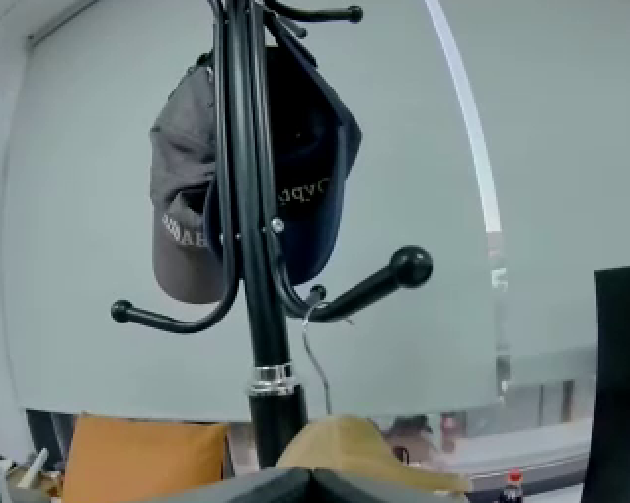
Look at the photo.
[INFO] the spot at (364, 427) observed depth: 16.7 cm
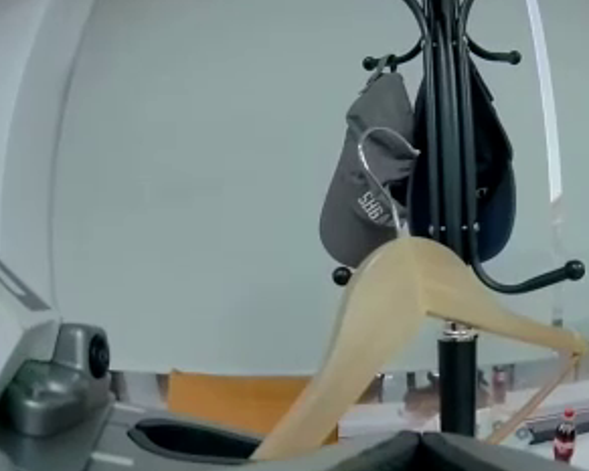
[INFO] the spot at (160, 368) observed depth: 94.7 cm
